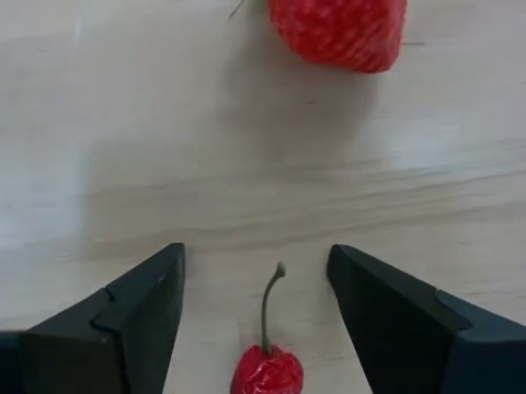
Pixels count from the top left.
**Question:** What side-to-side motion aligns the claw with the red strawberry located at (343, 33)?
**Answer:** right by 1.3 centimetres

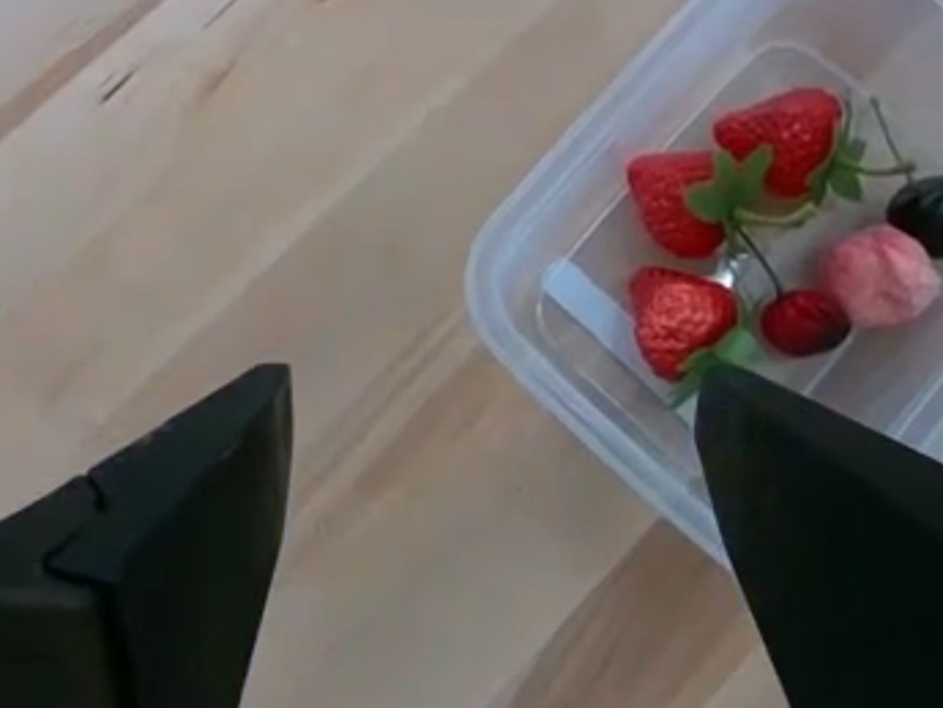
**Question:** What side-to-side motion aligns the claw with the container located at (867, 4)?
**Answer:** right by 13.1 centimetres

